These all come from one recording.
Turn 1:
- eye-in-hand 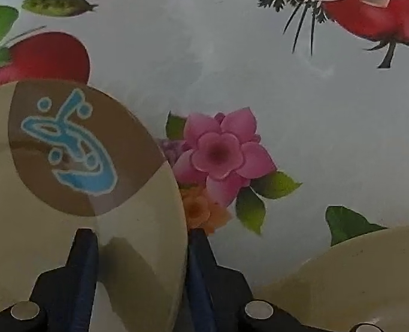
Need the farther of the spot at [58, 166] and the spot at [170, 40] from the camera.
That's the spot at [170, 40].
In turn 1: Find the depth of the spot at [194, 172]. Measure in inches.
Estimated at 5.6 in.
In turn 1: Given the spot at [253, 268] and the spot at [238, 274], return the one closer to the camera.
Should be the spot at [238, 274].
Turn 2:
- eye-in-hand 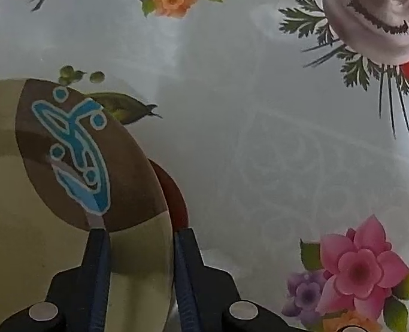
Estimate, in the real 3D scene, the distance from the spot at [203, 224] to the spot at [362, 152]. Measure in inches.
Close to 2.9 in.
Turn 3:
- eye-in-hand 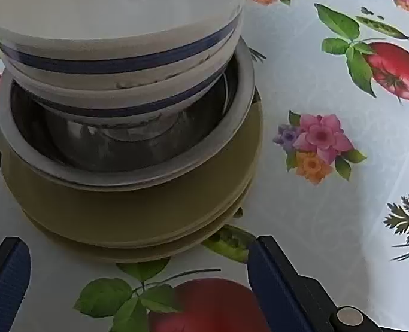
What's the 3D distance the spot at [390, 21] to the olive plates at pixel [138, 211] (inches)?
It's about 11.9 in.
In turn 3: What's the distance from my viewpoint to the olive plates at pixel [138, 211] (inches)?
Somewhere near 6.5 in.
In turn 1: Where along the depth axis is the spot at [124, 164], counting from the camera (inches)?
I'd say 5.0 in.
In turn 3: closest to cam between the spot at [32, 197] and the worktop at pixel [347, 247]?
That's the spot at [32, 197].
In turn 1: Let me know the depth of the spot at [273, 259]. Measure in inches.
The camera is 5.0 in from the spot at [273, 259].
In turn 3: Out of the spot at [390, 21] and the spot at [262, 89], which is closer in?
The spot at [262, 89] is nearer the lens.
